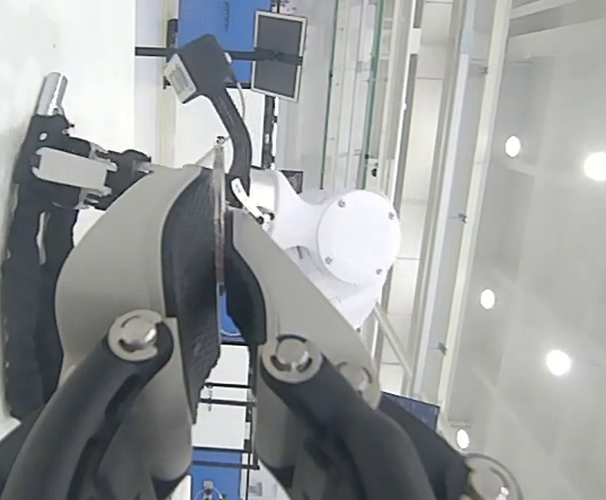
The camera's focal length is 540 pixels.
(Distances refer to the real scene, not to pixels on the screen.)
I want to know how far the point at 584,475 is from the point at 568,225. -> 7.2 feet
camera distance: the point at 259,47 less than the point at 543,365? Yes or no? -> Yes
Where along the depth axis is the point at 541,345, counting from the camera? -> 18.1 feet
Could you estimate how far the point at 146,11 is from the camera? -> 12.3 feet
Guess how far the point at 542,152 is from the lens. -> 17.8 feet
